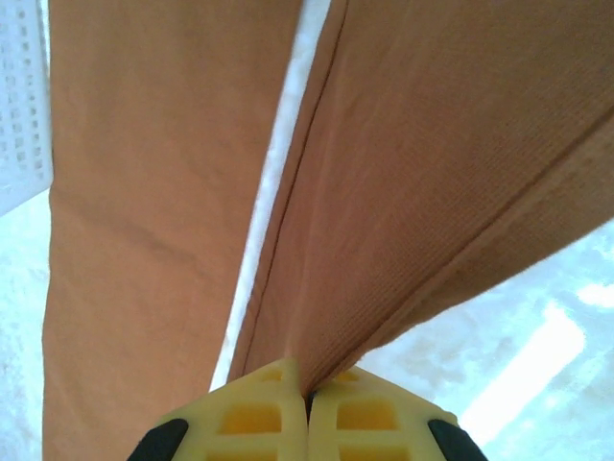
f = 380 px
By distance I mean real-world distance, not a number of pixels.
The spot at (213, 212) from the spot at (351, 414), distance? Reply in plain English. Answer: The spot at (213, 212) and the spot at (351, 414) are 21cm apart.
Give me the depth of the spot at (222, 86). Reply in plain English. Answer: Relative to the camera, the spot at (222, 86) sits at a depth of 22cm.
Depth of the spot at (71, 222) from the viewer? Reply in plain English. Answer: Along the camera's viewing axis, the spot at (71, 222) is 33cm out.
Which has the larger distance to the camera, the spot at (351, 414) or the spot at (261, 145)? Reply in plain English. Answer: Of the spot at (351, 414) and the spot at (261, 145), the more remote from the camera is the spot at (261, 145).
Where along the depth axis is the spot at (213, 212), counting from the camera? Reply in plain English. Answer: The spot at (213, 212) appears at a camera distance of 26cm.
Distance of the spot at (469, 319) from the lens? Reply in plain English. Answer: The spot at (469, 319) lies at roughly 21cm from the camera.
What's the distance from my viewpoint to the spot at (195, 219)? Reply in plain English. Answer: The z-distance from the camera to the spot at (195, 219) is 27cm.
